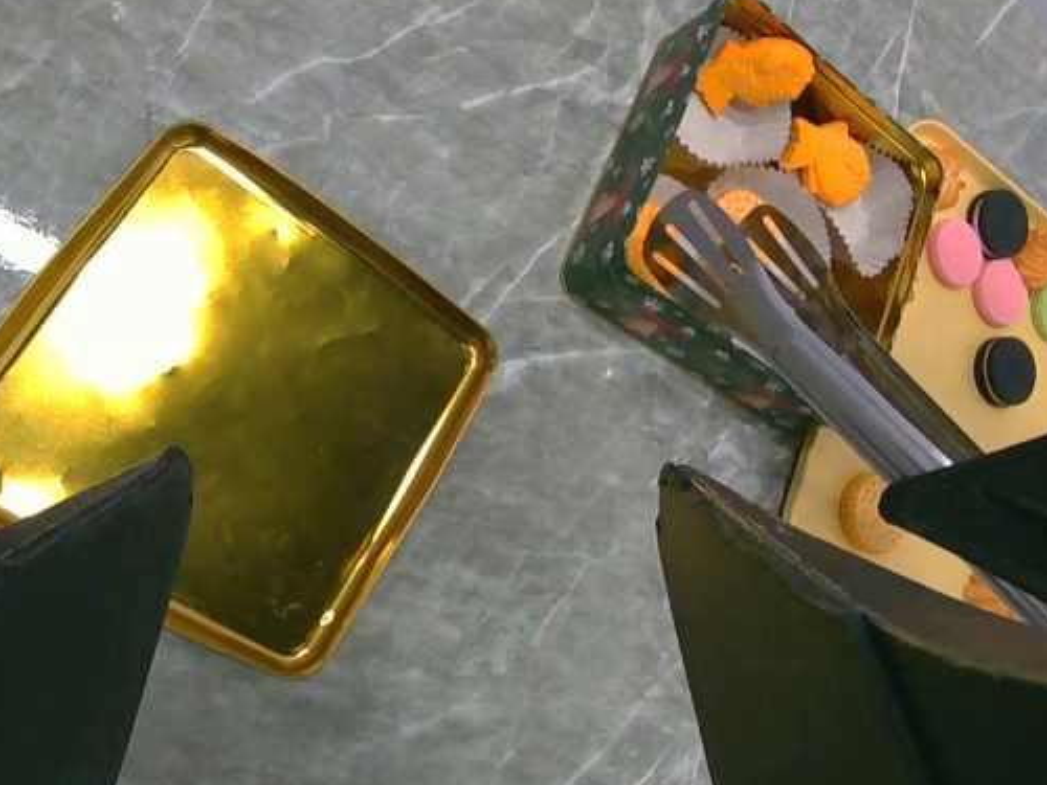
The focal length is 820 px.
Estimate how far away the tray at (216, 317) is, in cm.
33.6
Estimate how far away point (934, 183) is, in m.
0.458
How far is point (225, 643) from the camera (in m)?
0.334
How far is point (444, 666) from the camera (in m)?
0.374
